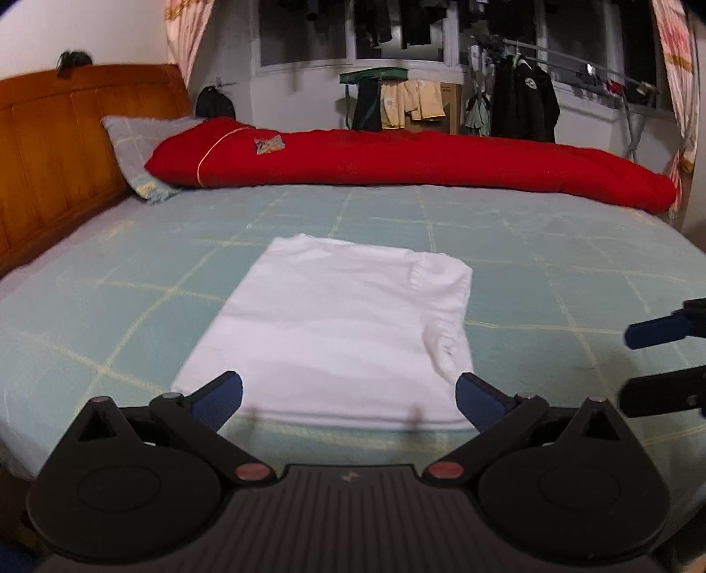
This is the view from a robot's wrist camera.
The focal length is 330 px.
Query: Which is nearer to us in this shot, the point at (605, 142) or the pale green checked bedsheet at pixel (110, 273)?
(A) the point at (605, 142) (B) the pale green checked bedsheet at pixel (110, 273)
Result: B
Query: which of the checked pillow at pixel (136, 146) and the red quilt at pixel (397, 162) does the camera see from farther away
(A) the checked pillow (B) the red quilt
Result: A
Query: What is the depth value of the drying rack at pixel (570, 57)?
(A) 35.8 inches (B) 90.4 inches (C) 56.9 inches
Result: C
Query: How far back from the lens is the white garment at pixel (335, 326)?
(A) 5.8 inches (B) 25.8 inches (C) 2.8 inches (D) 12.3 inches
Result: D
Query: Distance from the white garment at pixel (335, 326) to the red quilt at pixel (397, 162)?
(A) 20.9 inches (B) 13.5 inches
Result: A
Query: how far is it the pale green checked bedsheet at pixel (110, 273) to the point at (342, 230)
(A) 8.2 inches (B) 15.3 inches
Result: B
